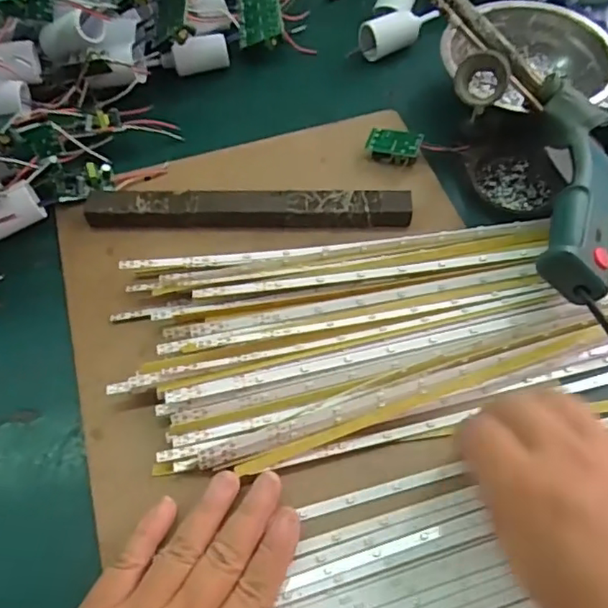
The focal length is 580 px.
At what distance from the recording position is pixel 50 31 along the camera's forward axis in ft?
1.339

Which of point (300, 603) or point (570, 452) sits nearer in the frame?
point (570, 452)

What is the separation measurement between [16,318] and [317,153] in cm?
23.3

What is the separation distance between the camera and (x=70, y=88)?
1.383ft

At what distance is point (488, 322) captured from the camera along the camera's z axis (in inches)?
13.29

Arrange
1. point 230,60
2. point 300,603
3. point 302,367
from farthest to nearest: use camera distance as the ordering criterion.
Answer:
point 230,60, point 302,367, point 300,603

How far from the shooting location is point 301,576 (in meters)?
0.278

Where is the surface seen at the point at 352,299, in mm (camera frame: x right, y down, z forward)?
(29, -3, 347)

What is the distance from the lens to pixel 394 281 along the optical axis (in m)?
0.351

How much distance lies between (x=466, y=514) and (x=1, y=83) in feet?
1.285

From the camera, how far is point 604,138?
1.191 ft

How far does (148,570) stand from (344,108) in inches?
14.12

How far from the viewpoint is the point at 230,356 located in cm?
32.2

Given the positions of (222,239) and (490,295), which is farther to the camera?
(222,239)

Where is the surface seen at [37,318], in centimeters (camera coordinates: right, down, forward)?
(-16.5, 0.9, 35.5)

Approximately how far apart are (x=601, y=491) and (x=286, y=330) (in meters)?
0.175

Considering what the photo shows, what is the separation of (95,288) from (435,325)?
0.212 m

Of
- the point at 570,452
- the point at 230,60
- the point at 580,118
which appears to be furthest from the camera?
the point at 230,60

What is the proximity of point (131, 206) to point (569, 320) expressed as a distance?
0.284 meters

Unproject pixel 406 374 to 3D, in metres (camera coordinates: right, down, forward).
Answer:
(0.057, 0.040, 0.322)

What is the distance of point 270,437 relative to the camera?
305 millimetres

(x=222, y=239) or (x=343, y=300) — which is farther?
(x=222, y=239)

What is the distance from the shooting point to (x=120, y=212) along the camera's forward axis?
379 mm
